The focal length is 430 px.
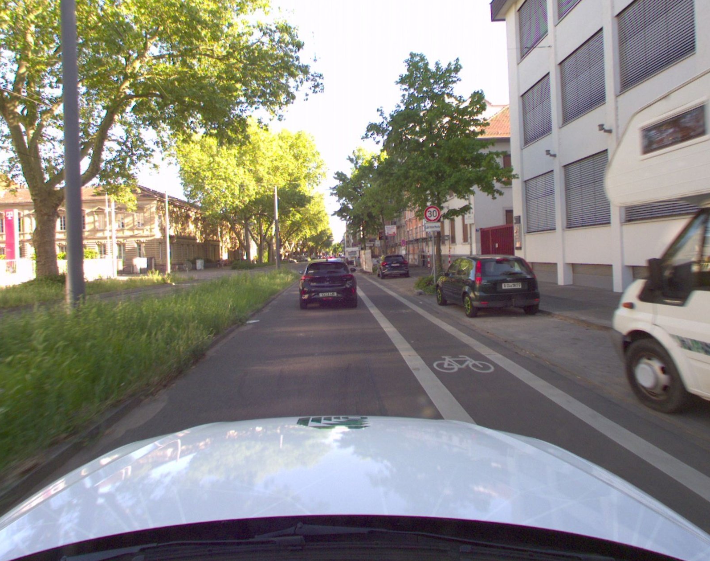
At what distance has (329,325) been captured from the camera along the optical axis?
30.5ft

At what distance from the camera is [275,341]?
7801mm

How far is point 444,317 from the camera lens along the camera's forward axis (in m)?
10.5

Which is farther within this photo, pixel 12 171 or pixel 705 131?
pixel 12 171

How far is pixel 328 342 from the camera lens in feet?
25.1

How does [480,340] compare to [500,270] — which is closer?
[480,340]

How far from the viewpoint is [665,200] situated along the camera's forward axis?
4106mm

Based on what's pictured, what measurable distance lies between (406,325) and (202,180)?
53.5m

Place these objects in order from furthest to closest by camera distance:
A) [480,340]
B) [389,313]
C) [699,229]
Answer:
[389,313] > [480,340] > [699,229]

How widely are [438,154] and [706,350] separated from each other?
13.5 meters

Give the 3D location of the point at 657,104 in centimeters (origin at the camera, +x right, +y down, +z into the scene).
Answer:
(256, -149, 379)

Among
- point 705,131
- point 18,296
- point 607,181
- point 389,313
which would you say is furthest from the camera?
point 18,296

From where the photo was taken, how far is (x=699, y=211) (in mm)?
3765

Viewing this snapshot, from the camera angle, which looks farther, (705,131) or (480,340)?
(480,340)

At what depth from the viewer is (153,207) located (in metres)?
56.3

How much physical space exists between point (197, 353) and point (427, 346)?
3663 mm

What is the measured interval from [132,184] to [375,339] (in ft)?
82.8

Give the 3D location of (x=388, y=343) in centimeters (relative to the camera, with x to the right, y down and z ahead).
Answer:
(53, 104, 749)

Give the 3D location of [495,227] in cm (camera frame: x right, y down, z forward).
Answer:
(737, -281, 2352)

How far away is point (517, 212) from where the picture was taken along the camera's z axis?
19.9 meters

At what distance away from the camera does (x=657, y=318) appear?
425 centimetres

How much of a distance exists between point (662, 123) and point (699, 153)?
51 cm

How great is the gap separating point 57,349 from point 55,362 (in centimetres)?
35
